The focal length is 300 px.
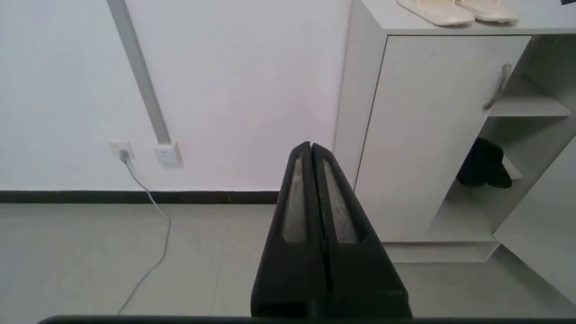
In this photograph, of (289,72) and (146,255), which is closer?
(289,72)

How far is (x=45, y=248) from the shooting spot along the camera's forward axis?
1.033 metres

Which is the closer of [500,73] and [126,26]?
[500,73]

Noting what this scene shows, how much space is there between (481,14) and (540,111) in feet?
1.211

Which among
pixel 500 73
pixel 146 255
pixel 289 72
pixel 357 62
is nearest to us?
pixel 500 73

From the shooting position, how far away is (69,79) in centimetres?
84.0

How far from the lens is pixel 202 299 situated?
3.022 feet

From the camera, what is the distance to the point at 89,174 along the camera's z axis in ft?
3.534

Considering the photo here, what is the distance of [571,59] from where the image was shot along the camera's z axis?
27.27 inches

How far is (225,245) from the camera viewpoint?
1.058 m

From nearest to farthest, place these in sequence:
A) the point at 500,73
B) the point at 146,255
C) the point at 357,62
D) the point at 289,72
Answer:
the point at 500,73 → the point at 357,62 → the point at 289,72 → the point at 146,255

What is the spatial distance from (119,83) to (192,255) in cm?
59.9

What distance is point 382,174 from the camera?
0.724 m

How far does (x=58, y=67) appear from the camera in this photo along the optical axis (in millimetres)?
816

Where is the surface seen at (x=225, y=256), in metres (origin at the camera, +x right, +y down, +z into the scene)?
(-0.210, 0.312, 1.029)

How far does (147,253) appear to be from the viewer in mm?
1027

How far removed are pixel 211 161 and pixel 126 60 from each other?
0.408 metres

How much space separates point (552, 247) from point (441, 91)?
600 mm

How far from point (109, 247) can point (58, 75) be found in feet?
1.926

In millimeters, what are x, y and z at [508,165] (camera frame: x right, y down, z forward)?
(662, -5, 865)

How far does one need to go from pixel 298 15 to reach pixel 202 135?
476 millimetres

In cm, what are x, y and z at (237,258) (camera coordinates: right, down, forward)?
(-16.8, 32.0, 102.2)

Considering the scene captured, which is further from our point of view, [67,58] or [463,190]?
[463,190]
